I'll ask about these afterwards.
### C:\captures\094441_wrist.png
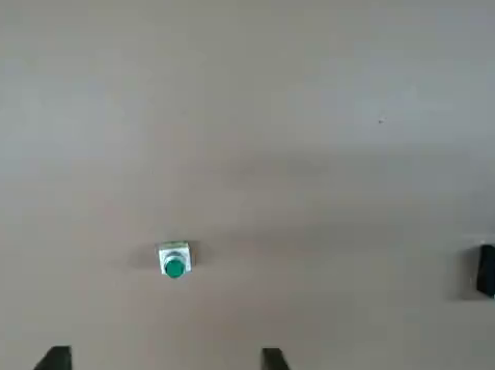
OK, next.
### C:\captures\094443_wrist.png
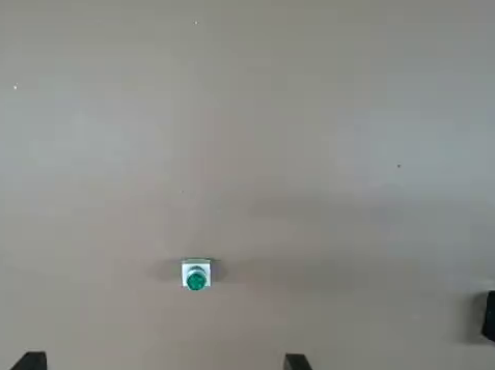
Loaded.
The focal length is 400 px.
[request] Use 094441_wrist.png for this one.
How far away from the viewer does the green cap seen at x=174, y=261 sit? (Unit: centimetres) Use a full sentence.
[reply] The z-distance from the camera to the green cap seen at x=174, y=261 is 49cm.
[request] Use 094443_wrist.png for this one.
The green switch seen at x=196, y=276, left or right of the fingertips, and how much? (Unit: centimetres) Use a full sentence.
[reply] The lateral offset of the green switch seen at x=196, y=276 from the gripper fingertips is 1cm right.
